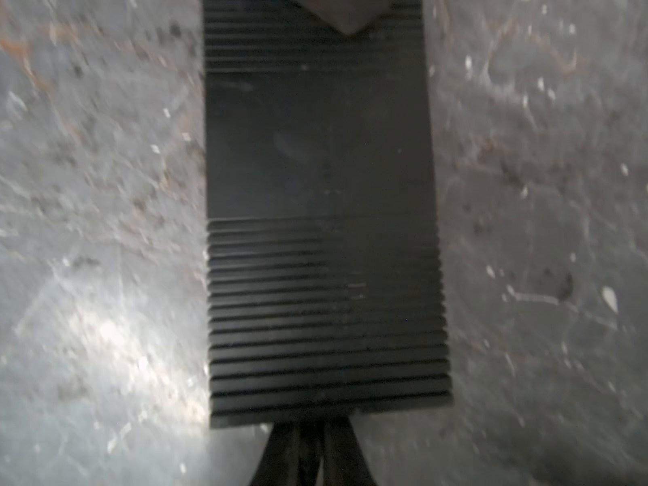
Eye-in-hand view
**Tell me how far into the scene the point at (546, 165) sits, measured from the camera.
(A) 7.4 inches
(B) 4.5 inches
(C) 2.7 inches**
B

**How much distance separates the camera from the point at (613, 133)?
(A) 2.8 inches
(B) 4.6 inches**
B

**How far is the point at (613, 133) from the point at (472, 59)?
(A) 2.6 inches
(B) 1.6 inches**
A

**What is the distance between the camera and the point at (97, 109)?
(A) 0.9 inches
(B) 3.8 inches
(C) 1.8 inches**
B

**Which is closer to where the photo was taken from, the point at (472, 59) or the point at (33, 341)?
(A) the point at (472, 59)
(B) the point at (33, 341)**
B

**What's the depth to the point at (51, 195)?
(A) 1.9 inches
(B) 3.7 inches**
B

